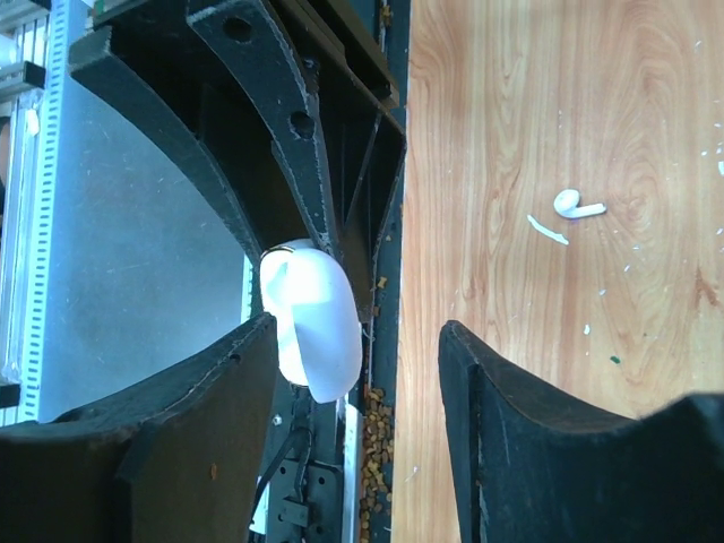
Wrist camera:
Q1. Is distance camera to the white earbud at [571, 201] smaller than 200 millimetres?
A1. no

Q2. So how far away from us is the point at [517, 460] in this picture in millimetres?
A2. 66 millimetres

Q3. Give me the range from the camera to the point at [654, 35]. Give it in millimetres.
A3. 305 millimetres

